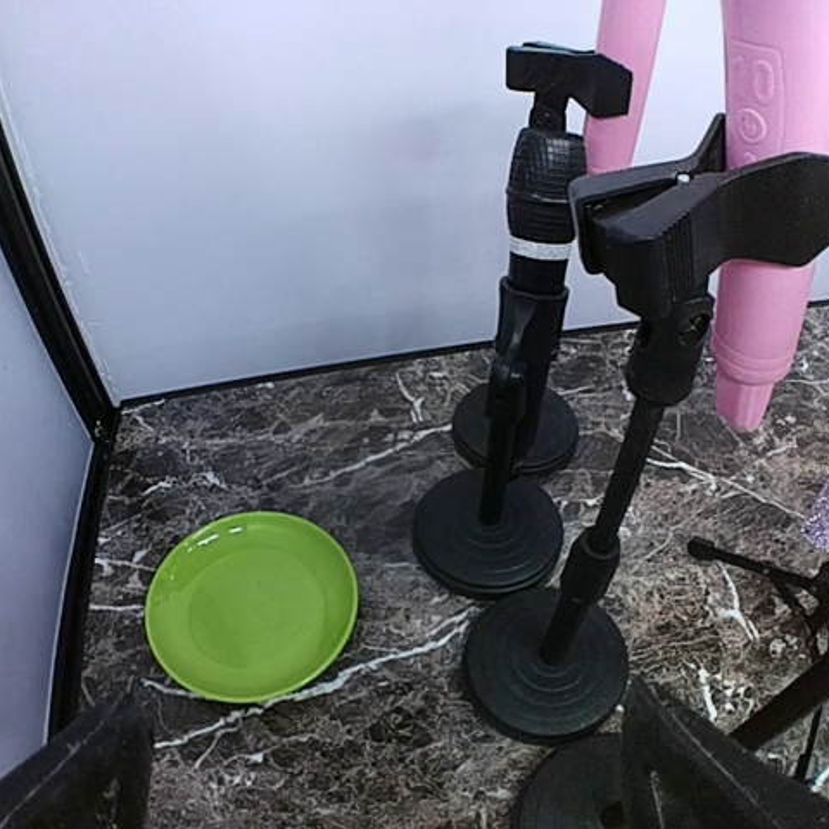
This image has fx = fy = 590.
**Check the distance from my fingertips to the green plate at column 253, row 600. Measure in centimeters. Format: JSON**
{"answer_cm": 32.9}

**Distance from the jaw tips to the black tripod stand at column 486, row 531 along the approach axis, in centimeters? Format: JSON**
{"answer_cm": 28.1}

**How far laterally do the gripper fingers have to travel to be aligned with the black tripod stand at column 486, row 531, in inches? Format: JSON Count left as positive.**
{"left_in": -3.1}

